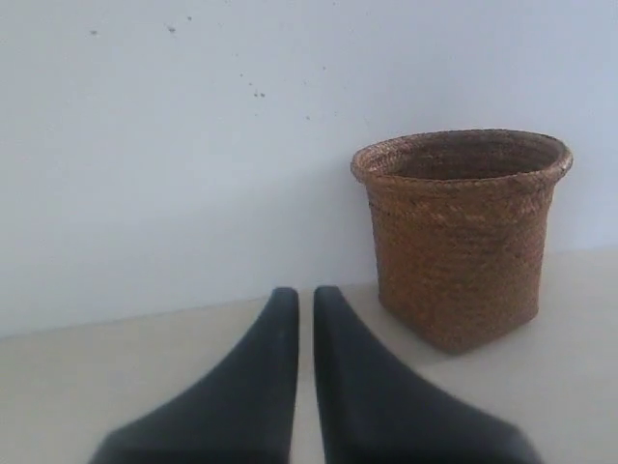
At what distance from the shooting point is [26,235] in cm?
67.8

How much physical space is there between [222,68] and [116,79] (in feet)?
0.454

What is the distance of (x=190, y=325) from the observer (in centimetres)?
70.5

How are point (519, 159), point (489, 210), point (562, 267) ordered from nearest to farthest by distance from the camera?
point (489, 210) → point (519, 159) → point (562, 267)

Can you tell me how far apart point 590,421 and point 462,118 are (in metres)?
0.421

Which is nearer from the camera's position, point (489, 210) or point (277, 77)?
point (489, 210)

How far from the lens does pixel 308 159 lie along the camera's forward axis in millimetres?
699

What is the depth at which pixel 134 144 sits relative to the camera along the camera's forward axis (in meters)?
0.658

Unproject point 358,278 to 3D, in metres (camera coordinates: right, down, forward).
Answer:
(0.084, 0.112, 0.779)

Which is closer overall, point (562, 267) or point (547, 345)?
point (547, 345)

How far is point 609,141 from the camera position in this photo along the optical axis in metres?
0.755

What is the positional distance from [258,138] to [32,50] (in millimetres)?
302

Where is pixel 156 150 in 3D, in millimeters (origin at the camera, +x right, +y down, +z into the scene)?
(-209, -84, 665)

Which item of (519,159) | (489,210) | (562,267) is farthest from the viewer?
(562,267)

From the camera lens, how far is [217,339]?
0.664m

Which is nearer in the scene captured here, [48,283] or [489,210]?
[489,210]

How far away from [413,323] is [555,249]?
13.97 inches

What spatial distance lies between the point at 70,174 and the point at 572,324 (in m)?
0.705

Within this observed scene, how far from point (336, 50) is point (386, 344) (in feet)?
1.314

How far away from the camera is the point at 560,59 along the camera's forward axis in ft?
2.291

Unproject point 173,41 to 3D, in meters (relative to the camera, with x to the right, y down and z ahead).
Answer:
(-0.174, -0.220, 0.622)

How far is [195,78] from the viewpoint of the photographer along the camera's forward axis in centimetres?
64.1

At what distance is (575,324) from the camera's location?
632 mm
